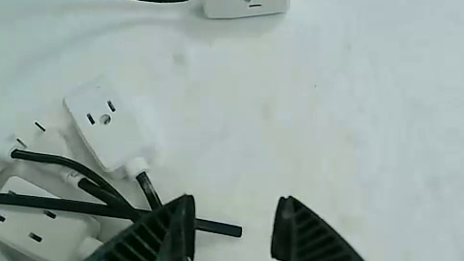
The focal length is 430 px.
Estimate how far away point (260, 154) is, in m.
0.215
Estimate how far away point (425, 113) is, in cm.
21.4
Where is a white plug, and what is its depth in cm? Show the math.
Location: (110, 128)
Opposite edges: (86, 145), (134, 115)
Apparent span = √((134 − 86)² + (145 − 115)²) = 57 px
Physical span ≈ 2.7 cm
Depth = focal length × physical span / apparent span = 430 × 2.7 / 57 = 20.4 cm
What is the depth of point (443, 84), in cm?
21.9
